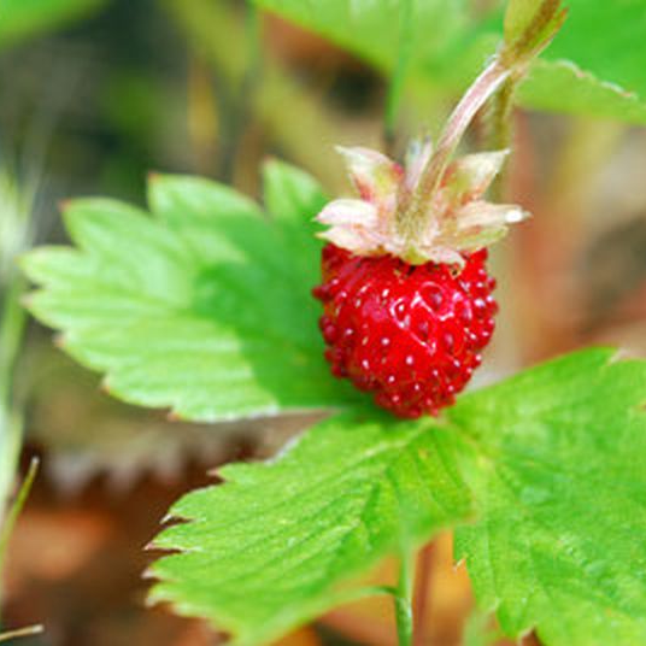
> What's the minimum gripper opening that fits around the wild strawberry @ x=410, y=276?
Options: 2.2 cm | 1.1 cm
1.1 cm
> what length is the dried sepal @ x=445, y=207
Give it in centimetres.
1.4 cm
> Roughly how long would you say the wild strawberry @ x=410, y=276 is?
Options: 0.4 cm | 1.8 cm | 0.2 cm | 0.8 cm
1.8 cm
